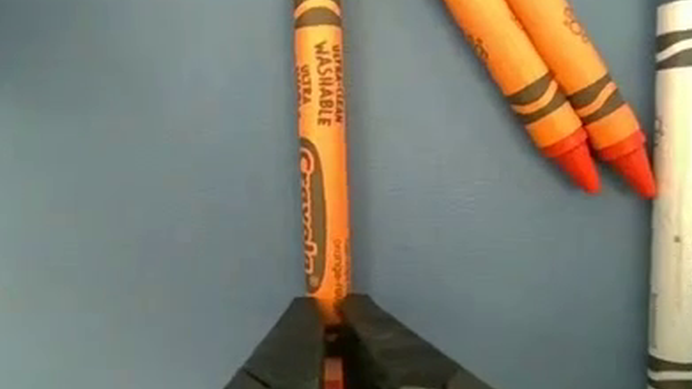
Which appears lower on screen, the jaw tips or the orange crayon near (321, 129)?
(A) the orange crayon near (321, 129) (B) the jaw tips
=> (B)
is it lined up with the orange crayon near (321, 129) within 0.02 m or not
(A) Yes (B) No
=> (B)
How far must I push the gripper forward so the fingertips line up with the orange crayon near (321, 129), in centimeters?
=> 0.6 cm.
